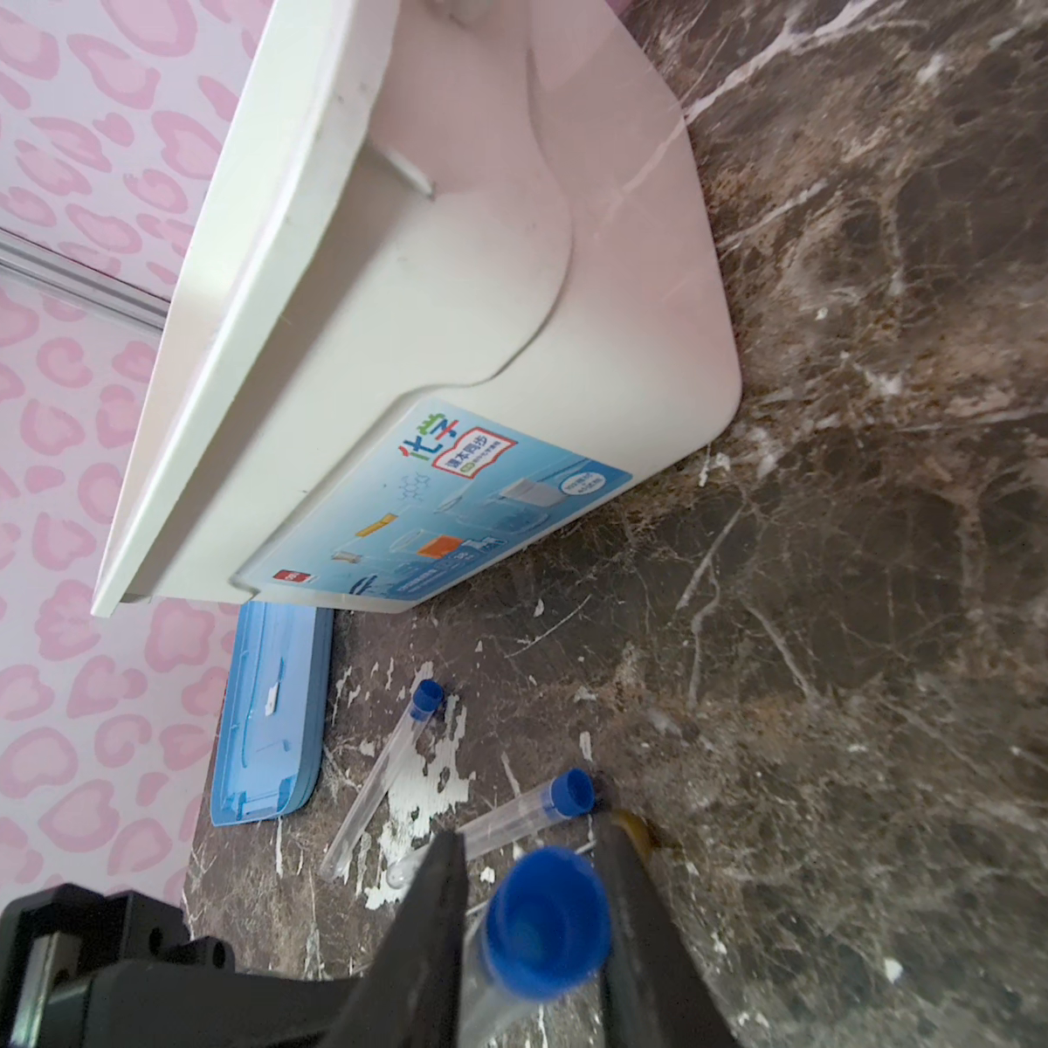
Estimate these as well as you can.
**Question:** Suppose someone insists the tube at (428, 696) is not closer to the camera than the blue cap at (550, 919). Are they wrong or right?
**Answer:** Right

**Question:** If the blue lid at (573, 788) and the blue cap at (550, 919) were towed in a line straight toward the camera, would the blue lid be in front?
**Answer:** No

